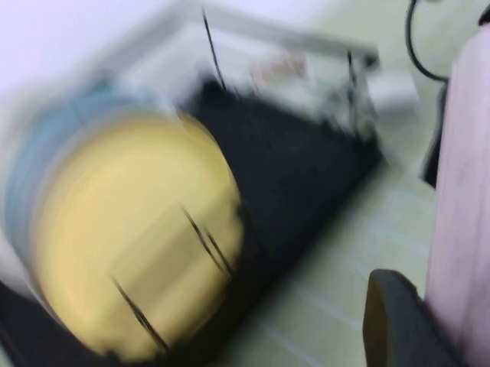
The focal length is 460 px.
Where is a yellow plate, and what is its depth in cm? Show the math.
Position in the image: (111, 223)
Endpoints: (85, 144), (195, 331)
Size in pixels = sqrt((195 - 85)^2 + (331 - 144)^2) = 217 px
Real size ≈ 18.6 cm
Distance = focal length * real size / size in pixels = 460 * 18.6 / 217 = 39.4 cm
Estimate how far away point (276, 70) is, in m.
0.759
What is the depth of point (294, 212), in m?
0.497
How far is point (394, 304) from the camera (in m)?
0.093
